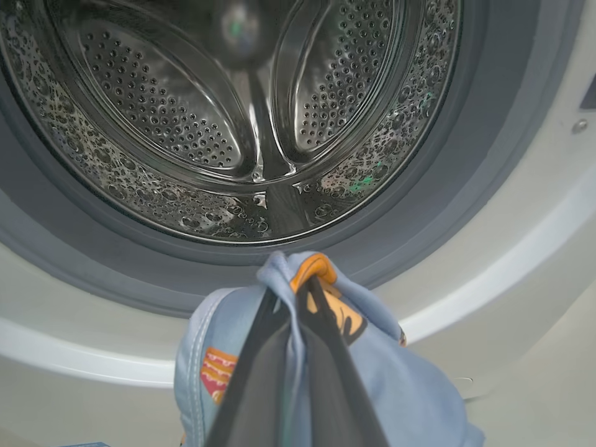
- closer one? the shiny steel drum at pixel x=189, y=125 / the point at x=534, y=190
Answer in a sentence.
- Looking at the shiny steel drum at pixel x=189, y=125 and the point at x=534, y=190, what sits nearer the lens is the point at x=534, y=190.
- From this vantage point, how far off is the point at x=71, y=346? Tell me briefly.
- The depth of the point at x=71, y=346 is 206 mm.
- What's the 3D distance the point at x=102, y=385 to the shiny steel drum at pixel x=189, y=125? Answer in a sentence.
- The segment joining the point at x=102, y=385 and the shiny steel drum at pixel x=189, y=125 has a length of 362 mm.
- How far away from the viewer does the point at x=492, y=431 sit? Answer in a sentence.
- The camera is separated from the point at x=492, y=431 by 419 mm.
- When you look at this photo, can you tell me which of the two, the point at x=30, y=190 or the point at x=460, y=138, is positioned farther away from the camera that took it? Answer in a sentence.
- Given the point at x=30, y=190 and the point at x=460, y=138, the farther one from the lens is the point at x=460, y=138.
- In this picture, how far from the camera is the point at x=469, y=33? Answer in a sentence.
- The point at x=469, y=33 has a depth from the camera of 189 mm.
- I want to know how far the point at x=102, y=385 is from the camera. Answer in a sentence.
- The camera's distance to the point at x=102, y=385 comes out to 210 mm.
